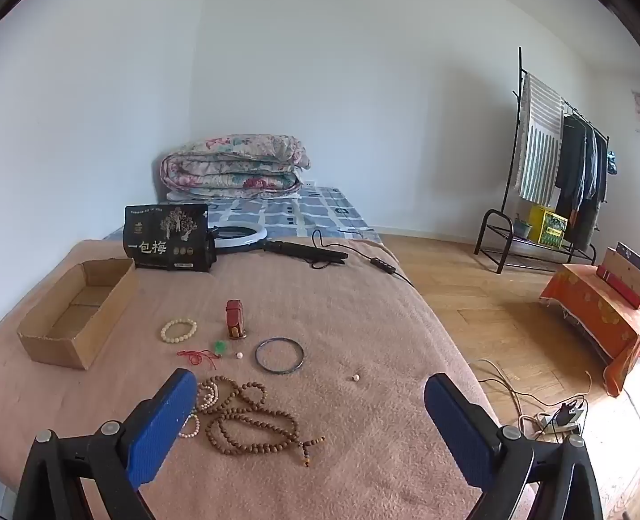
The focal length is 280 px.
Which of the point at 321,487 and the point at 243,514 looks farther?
the point at 321,487

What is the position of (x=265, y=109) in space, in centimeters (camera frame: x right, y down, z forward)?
(-33.7, -98.3, 157.5)

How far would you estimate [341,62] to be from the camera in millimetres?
1484

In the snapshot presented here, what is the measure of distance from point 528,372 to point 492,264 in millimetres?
1150

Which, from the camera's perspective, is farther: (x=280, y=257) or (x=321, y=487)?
(x=280, y=257)

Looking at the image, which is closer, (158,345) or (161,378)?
(161,378)

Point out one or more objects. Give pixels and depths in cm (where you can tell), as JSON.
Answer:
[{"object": "long brown bead necklace", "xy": [252, 421]}, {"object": "cream bead bracelet", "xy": [179, 330]}, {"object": "red-strapped watch", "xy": [235, 319], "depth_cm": 37.2}, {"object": "dark bangle", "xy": [279, 355]}, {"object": "clothes rack", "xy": [552, 168]}, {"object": "green pendant", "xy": [203, 355], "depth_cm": 35.3}]

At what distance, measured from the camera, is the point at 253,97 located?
5.007 feet

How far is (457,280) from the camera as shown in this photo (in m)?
1.44

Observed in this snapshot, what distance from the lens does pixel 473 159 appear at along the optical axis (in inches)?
71.63

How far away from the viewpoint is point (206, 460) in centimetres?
21.1

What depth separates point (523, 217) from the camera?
1.79 meters

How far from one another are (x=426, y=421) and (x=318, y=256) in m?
0.47

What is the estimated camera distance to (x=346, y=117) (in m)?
1.65

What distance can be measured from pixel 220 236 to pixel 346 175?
1.24 meters

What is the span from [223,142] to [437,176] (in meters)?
1.49

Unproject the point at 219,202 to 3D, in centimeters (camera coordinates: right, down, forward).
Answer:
(-47.4, -28.0, 123.4)

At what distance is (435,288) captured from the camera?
1.32 m
